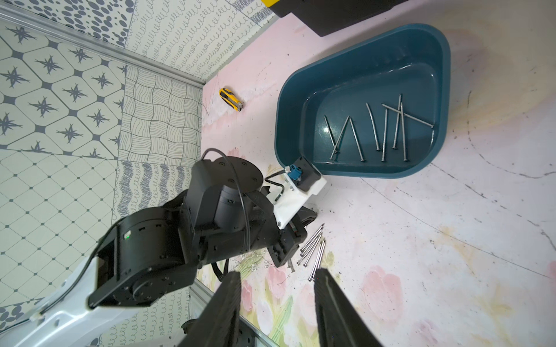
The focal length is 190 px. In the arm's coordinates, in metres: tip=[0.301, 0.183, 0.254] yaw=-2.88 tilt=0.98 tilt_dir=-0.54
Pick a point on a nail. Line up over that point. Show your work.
Nail: at (365, 103)
Going straight down, the gripper lands at: (407, 235)
Offset right in the image ~ -0.035 m
Offset up in the image ~ 0.185 m
Image right, in the arm's axes = (cos(yaw), sin(yaw)) = (cos(-2.88), sin(-2.88)) = (-0.966, -0.259)
Image up, in the arm's axes = (-sin(yaw), cos(yaw)) = (0.259, -0.966)
Move = offset right * image right + offset up * image up = -0.035 * (-0.966, -0.259) + 0.185 * (0.259, -0.966) = (0.082, -0.170) m
Goal = tip + move = (0.301, 0.183) + (0.082, -0.170) = (0.383, 0.013) m
Distance to move = sqrt(0.082**2 + (-0.170)**2) = 0.189 m
Lined up to begin with (within 0.02 m)? 0.189 >= 0.02, so no
